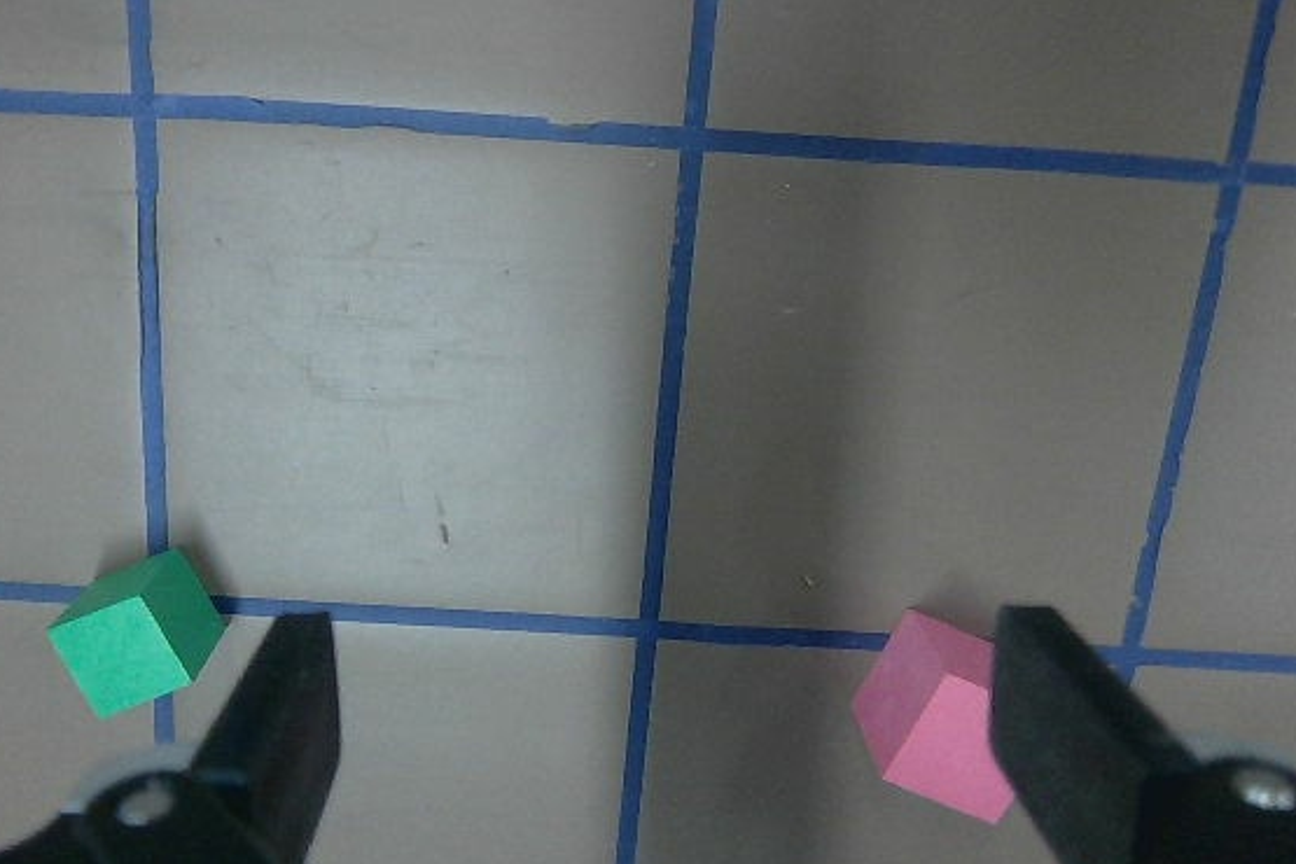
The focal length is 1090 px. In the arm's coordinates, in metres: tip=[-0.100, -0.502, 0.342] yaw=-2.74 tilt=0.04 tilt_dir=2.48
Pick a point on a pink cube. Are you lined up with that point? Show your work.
Pink cube: pixel (921, 706)
Where the gripper would land: (613, 273)
Gap right in the image ≈ 0.133 m
Gap up in the image ≈ -0.187 m
Image right, in the arm's axes = (cos(yaw), sin(yaw)) = (cos(-2.74), sin(-2.74)) = (-0.920, -0.391)
Image up, in the arm's axes = (-sin(yaw), cos(yaw)) = (0.391, -0.920)
Move = gap right · image right + gap up · image up = 0.133 · (-0.920, -0.391) + (-0.187) · (0.391, -0.920) = (-0.195, 0.120) m
Goal = tip + move = (-0.100, -0.502) + (-0.195, 0.120) = (-0.295, -0.382) m
Length of the move = √((-0.195)² + 0.120²) = 0.229 m
Lined up (within 0.02 m)? 0.229 ≥ 0.02, so no
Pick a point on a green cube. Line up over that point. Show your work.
Green cube: pixel (136, 636)
Where the gripper would land: (613, 273)
Gap right in the image ≈ -0.215 m
Gap up in the image ≈ -0.152 m
Image right, in the arm's axes = (cos(yaw), sin(yaw)) = (cos(-2.74), sin(-2.74)) = (-0.920, -0.391)
Image up, in the arm's axes = (-sin(yaw), cos(yaw)) = (0.391, -0.920)
Move = gap right · image right + gap up · image up = -0.215 · (-0.920, -0.391) + (-0.152) · (0.391, -0.920) = (0.138, 0.224) m
Goal = tip + move = (-0.100, -0.502) + (0.138, 0.224) = (0.038, -0.278) m
Length of the move = √(0.138² + 0.224²) = 0.263 m
Already lined up (within 0.02 m)? 0.263 ≥ 0.02, so no
